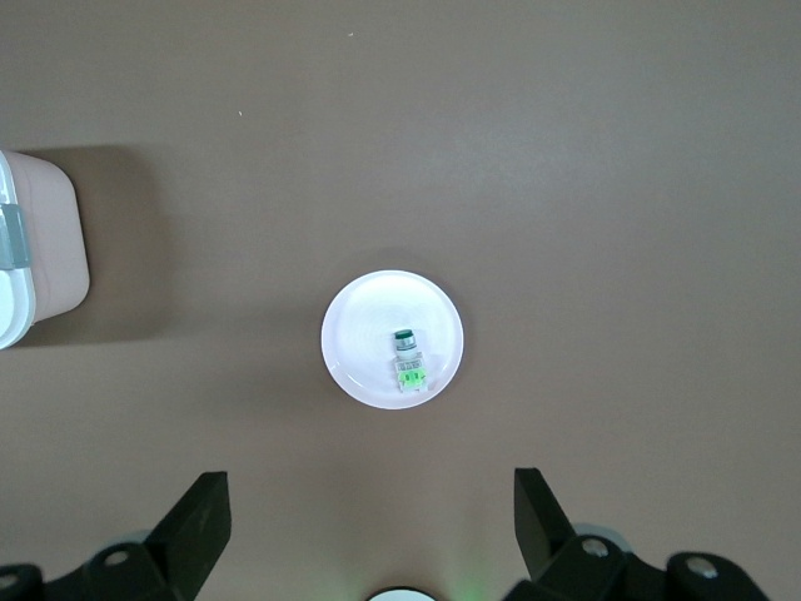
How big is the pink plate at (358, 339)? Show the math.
Actual span ≈ 18.6 cm
Opposite edges: (321, 340), (463, 340)
Span in the image = 463 − 321 = 142 px
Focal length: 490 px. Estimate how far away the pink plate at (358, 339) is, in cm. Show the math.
Distance from the camera = focal length × actual span ÷ span in the image = 490 × 18.6 ÷ 142 = 64.2 cm
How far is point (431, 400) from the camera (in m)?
0.657
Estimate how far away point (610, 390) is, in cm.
64.5
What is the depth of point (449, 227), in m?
0.619
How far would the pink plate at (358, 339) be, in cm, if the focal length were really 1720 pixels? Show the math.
Distance from the camera = focal length × actual span ÷ span in the image = 1720 × 18.6 ÷ 142 = 225.3 cm
